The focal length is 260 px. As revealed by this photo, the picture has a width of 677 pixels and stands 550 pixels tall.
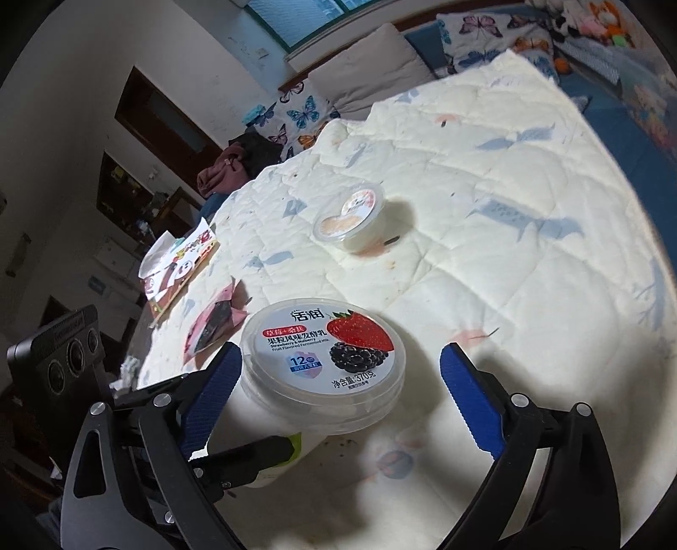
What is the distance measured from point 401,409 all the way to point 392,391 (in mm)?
30

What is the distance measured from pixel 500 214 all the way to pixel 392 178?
13.2 centimetres

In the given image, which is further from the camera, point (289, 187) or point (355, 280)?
point (289, 187)

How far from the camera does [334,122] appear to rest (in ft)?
1.40

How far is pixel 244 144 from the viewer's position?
62.97 inches

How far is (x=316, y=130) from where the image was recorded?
138.2 cm

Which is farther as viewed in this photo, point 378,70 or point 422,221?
point 378,70

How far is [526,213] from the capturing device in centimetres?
14.8

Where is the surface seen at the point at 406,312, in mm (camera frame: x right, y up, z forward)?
(44, -26, 170)

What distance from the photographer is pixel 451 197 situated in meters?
0.20

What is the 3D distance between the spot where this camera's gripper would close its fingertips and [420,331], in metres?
0.06

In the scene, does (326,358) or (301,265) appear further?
(301,265)

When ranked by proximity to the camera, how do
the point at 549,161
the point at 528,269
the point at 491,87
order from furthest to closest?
the point at 491,87 → the point at 549,161 → the point at 528,269

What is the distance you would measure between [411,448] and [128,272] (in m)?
5.15

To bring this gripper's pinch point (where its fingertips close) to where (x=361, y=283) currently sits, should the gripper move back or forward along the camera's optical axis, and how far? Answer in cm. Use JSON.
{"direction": "forward", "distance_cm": 7.9}

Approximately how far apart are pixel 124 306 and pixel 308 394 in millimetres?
5137

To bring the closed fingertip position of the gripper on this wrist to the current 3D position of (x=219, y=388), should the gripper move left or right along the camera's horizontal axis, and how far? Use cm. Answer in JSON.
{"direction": "left", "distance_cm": 4.8}

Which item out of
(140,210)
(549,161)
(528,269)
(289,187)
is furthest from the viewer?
(140,210)

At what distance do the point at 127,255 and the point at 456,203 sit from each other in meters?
5.17

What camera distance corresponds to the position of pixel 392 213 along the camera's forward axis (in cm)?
23.1

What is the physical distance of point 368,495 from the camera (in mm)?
110

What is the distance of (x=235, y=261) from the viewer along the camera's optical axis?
1.275ft

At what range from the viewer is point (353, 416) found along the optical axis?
10.7 cm

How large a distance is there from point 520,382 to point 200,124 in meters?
2.53

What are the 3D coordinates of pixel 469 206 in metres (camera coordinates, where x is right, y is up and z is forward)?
(0.101, 0.052, 0.183)

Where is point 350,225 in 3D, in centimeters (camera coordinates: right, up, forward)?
(0.8, 3.8, 20.4)

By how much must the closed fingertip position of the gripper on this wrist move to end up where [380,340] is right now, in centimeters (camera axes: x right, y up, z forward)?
(2.1, -0.1, 1.3)
